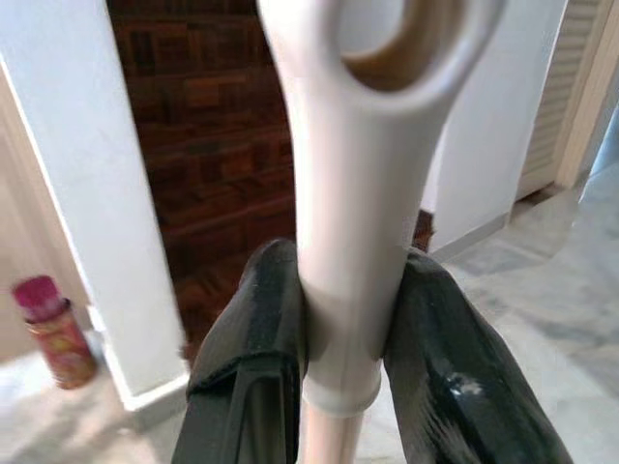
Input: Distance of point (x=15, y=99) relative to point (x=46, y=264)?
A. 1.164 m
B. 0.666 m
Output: B
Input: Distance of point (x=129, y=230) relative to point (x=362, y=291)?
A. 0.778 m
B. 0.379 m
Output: A
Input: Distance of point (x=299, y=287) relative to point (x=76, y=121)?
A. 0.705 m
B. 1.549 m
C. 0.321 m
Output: A
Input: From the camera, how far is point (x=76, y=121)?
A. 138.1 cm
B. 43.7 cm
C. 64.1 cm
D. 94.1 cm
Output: C
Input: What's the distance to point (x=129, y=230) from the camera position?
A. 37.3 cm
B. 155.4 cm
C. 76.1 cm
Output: C
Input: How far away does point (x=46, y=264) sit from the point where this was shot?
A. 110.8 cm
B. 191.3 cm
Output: A
